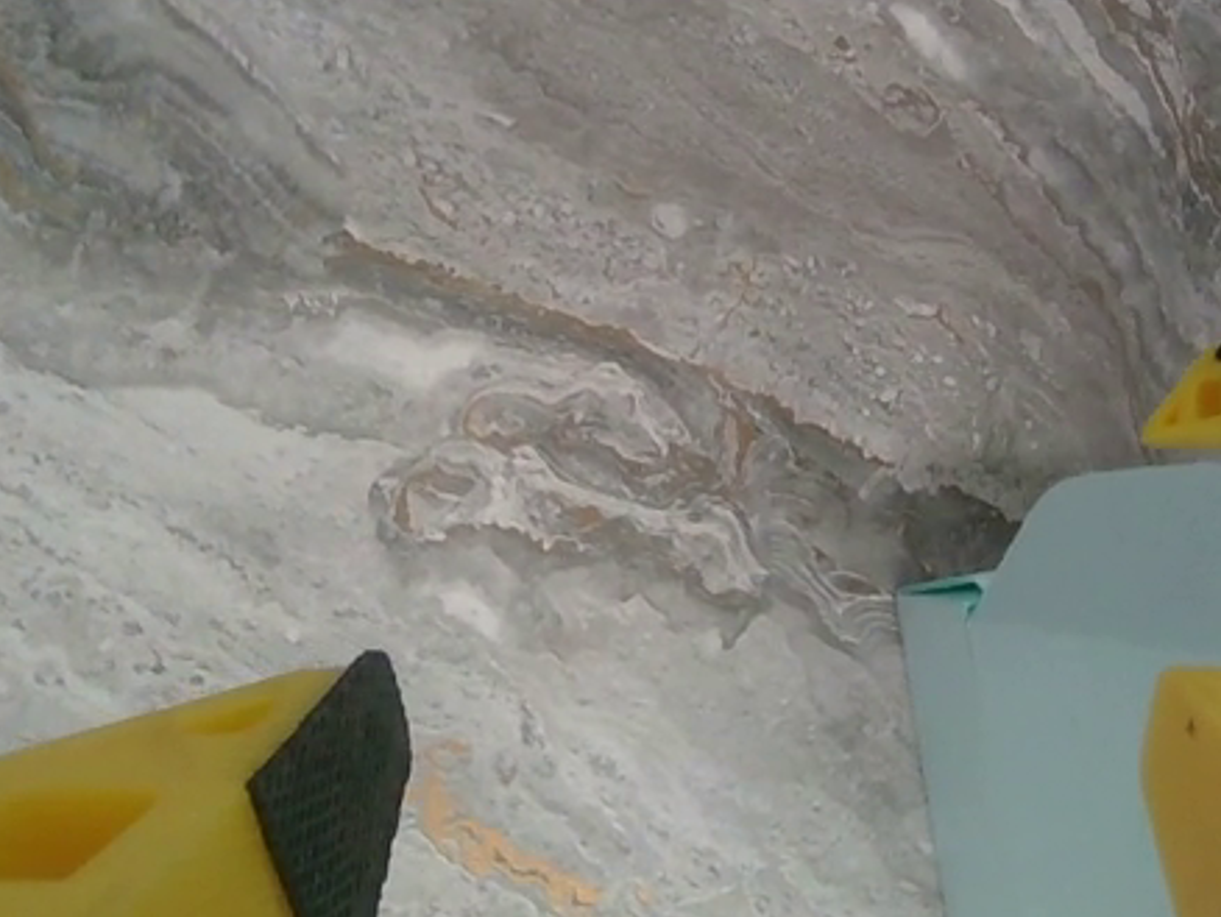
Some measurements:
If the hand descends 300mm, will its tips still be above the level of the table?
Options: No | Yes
No
